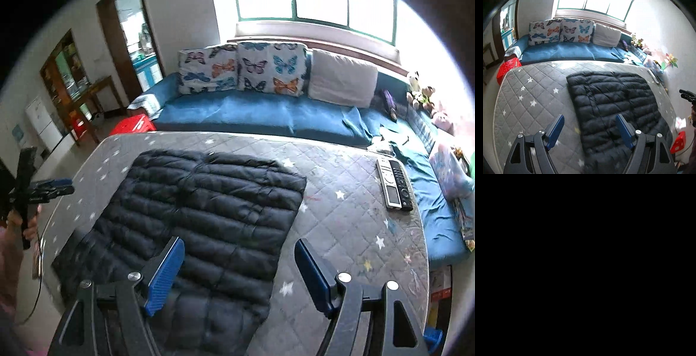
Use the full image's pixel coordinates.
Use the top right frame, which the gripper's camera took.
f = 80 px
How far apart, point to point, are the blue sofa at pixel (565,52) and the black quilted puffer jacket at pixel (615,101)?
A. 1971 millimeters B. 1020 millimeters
B
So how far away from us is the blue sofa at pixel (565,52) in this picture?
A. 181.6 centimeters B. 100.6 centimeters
B
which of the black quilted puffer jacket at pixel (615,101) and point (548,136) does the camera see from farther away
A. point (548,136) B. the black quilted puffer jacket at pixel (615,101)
B
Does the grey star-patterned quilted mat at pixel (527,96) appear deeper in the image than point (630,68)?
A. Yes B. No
B
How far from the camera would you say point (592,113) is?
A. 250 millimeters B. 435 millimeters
A
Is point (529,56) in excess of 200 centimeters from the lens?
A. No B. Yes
A
